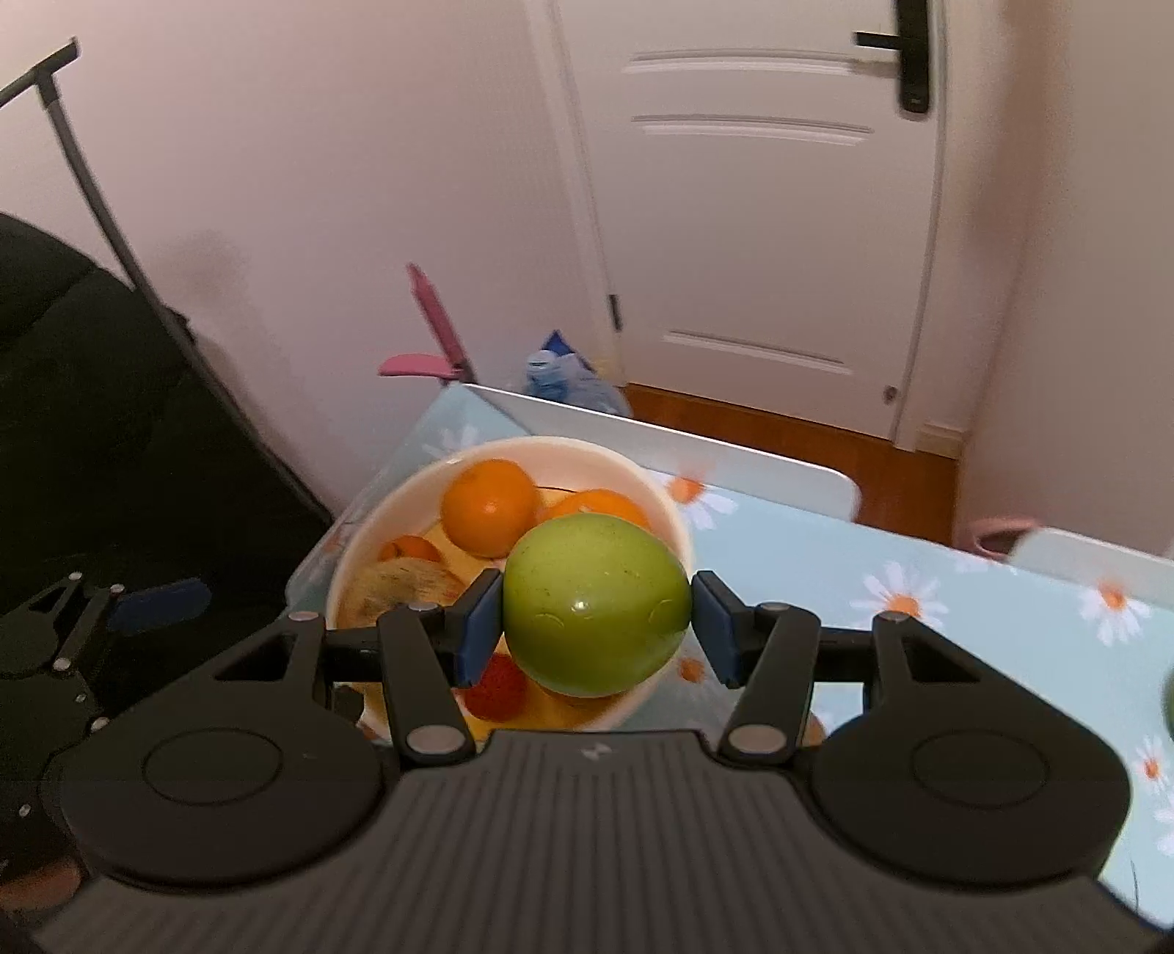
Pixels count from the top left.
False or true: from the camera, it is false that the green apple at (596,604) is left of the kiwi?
true
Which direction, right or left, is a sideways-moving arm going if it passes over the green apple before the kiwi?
left
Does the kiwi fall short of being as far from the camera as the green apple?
no
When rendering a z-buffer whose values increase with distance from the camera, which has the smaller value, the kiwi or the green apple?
the green apple
